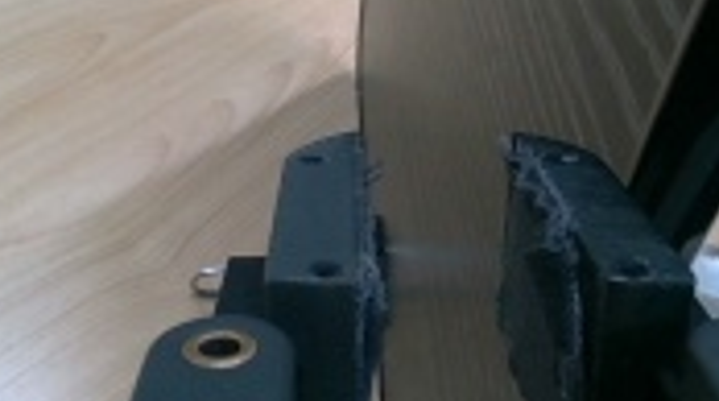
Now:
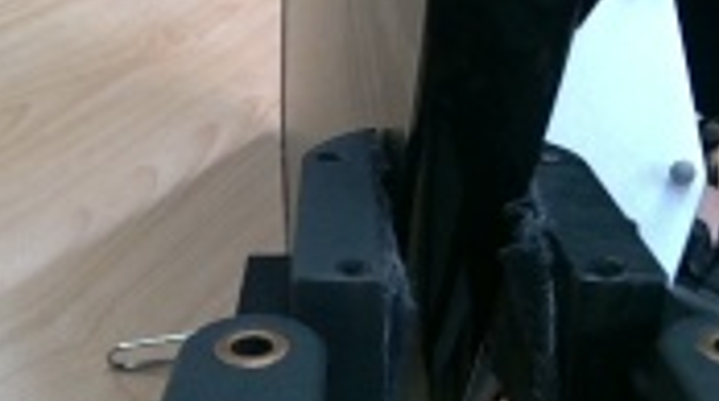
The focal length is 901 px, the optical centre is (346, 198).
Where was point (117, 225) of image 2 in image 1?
[196, 155]
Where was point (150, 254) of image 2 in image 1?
[230, 185]
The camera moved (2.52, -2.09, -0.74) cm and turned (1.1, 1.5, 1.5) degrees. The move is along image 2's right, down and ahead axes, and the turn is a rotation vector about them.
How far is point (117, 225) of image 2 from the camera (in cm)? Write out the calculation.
Match in image 1: (196, 155)
Lens distortion: small
Without the rotation = (196, 155) rotated by (-1.1, -1.5, -1.5) degrees = (171, 176)
Shift in x = 171 − 117 = 54 px
Pixels from centre = 171 − 346 = -175 px
Depth = (focal length × move right − pixels from centre × move ahead) / shift = (901 × 2.52 − (-175) × (-0.74)) / 54 = (2270.52 − 129.5) / 54 = 2141.02 / 54 = 39.6 cm
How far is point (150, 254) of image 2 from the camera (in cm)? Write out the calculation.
Match in image 1: (230, 185)
Lens distortion: small
Without the rotation = (230, 185) rotated by (-1.1, -1.5, -1.5) degrees = (206, 206)
Shift in x = 206 − 150 = 56 px
Pixels from centre = 206 − 346 = -140 px
Depth = (focal length × move right − pixels from centre × move ahead) / shift = (901 × 2.52 − (-140) × (-0.74)) / 56 = (2270.52 − 103.6) / 56 = 2166.92 / 56 = 38.7 cm
